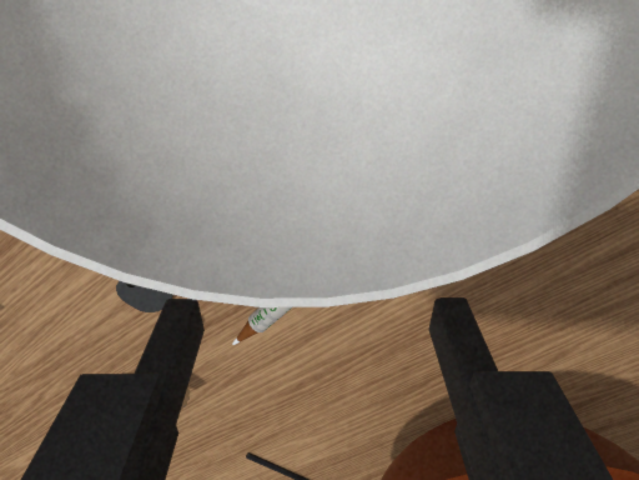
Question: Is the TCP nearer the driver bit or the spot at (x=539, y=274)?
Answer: The spot at (x=539, y=274)

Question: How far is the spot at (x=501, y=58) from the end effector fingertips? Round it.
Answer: 10 cm

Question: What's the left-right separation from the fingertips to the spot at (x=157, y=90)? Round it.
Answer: Left 5 cm

